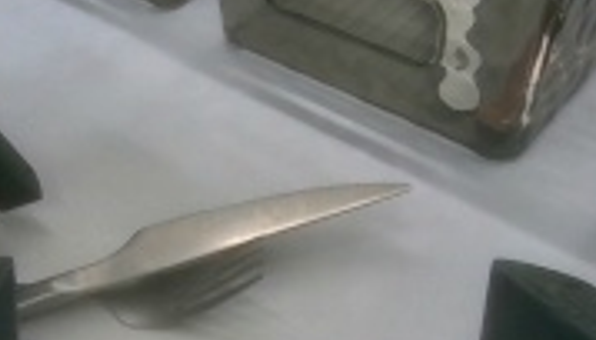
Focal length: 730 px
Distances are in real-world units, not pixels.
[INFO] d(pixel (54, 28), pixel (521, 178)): 242mm
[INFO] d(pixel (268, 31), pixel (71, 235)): 127mm
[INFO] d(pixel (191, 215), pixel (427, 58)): 104mm
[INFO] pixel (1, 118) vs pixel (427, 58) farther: pixel (1, 118)
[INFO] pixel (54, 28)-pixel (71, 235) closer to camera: pixel (71, 235)
